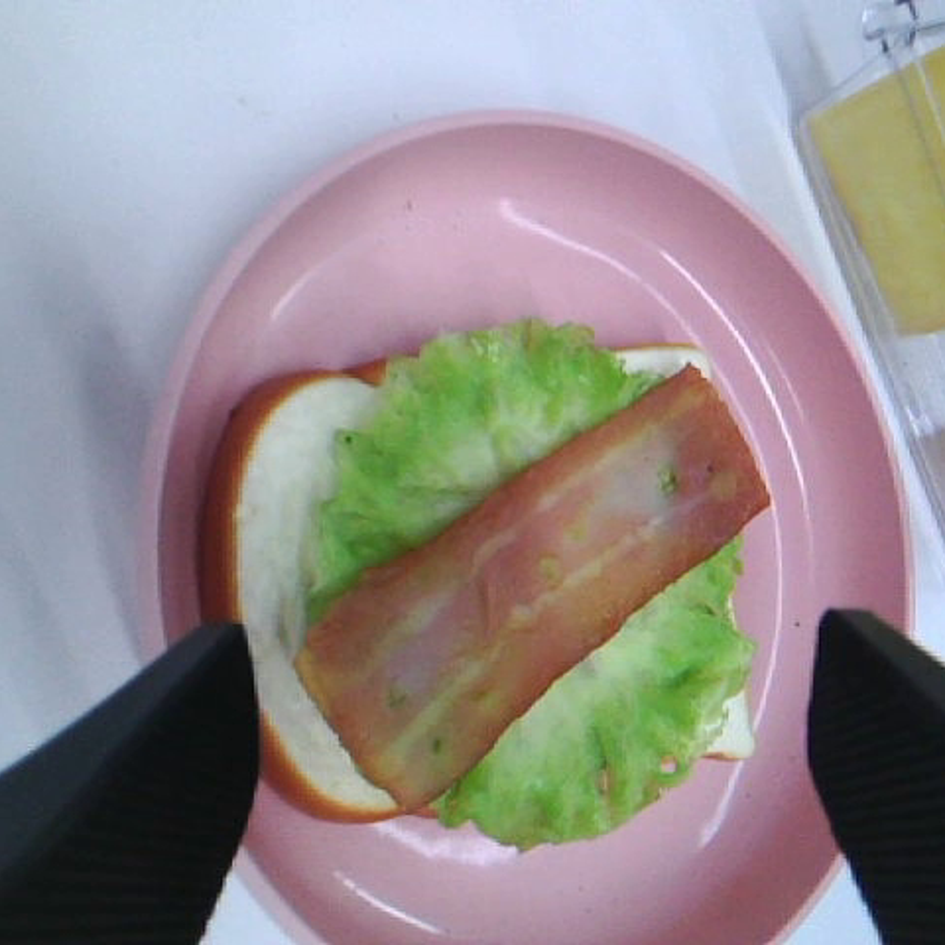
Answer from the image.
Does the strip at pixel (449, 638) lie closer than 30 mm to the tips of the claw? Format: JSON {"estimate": false}
